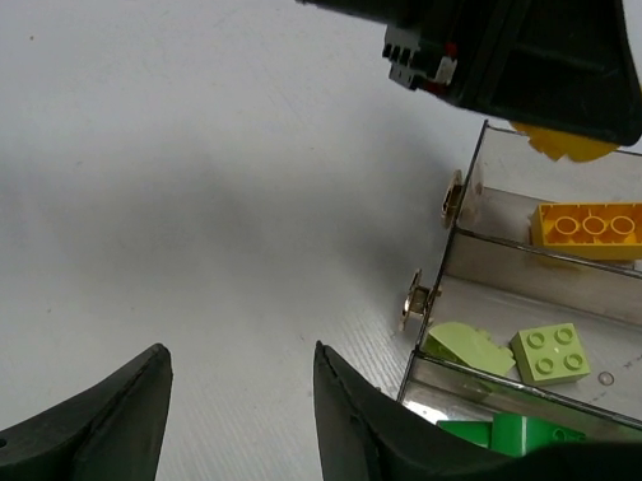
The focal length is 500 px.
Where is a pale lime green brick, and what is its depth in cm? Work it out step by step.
Position in the image: (549, 354)
Endpoints: (544, 327), (555, 383)
Span in the image = sqrt((555 - 544)^2 + (383 - 327)^2) = 57 px
True span: about 3.4 cm
Distance from the camera = focal length * true span / span in the image = 500 * 3.4 / 57 = 29.8 cm
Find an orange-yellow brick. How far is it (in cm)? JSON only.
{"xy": [595, 230], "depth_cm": 32.0}
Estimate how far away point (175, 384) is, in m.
0.353
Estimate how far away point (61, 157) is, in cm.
46.1
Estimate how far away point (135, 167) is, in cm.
43.8
